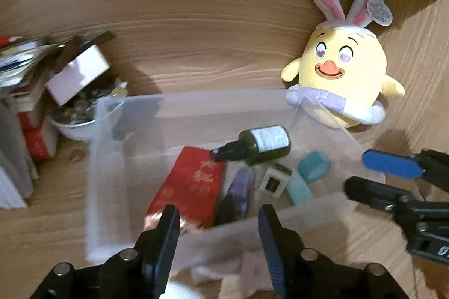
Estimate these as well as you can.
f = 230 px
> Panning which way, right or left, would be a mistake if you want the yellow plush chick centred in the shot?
left
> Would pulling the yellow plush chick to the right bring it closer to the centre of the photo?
no
